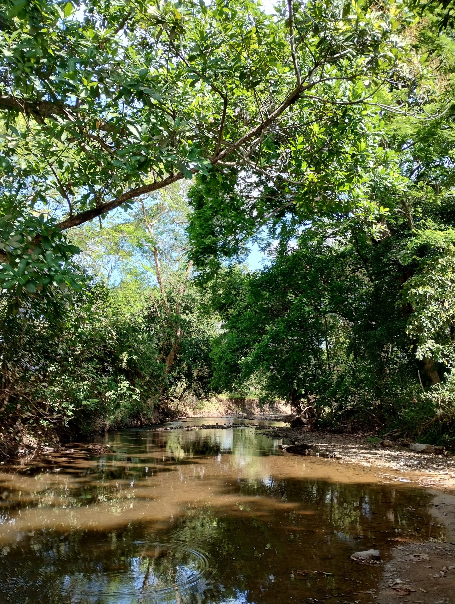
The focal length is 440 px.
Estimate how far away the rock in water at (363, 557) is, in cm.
414.5
